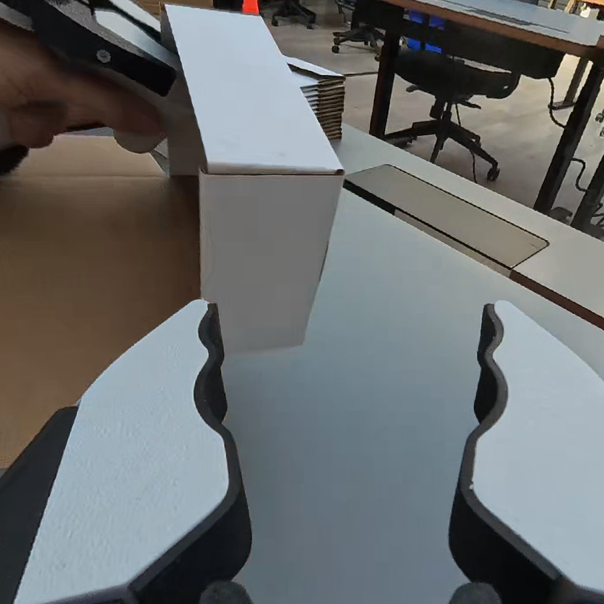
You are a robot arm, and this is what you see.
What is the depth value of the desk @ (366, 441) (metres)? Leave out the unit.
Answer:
0.306
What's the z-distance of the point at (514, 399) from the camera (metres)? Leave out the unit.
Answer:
0.086
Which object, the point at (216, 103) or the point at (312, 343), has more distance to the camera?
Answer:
point at (312, 343)
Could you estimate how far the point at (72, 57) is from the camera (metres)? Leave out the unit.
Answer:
0.254
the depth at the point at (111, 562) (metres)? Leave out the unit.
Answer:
0.065
